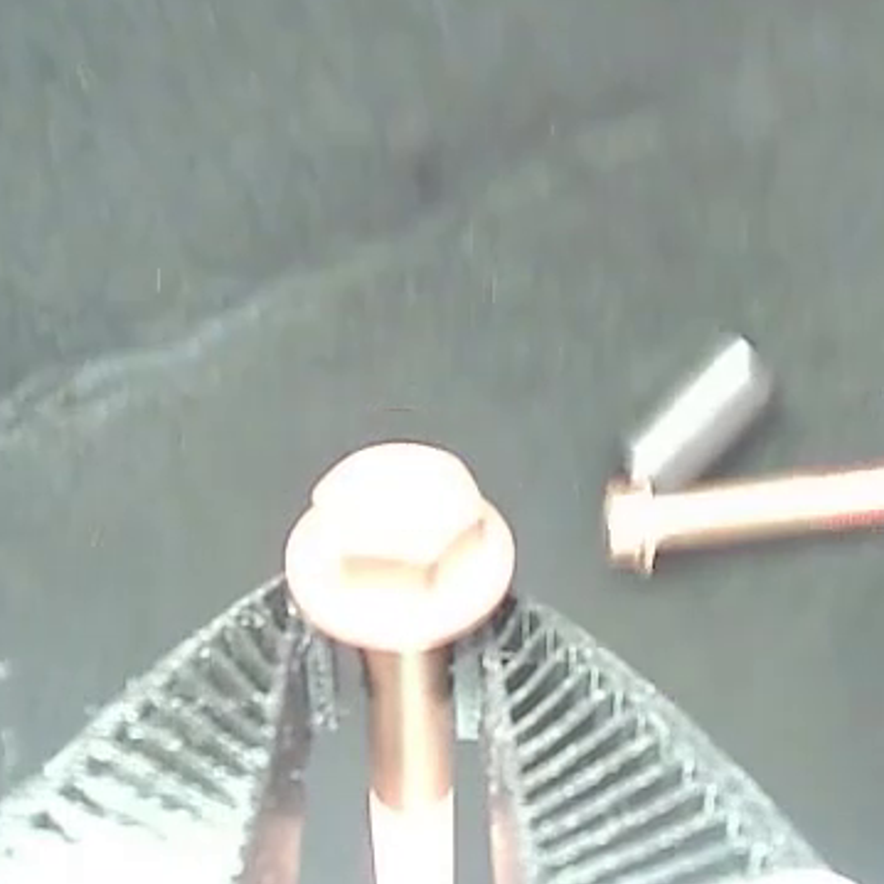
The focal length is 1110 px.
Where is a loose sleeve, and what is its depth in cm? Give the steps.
Pixel: (695, 405)
Opposite edges: (639, 484), (760, 358)
Size in pixels = √((760 − 639)² + (484 − 358)²) = 175 px
Physical size ≈ 4.1 cm
Depth = focal length × physical size ÷ size in pixels = 1110 × 4.1 ÷ 175 = 26.0 cm
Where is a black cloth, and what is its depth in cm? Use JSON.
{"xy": [97, 178], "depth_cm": 27.1}
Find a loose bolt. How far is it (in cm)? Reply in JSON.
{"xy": [767, 510], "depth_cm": 26.3}
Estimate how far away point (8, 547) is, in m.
0.284
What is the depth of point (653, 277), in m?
0.259
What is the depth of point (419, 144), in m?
0.261
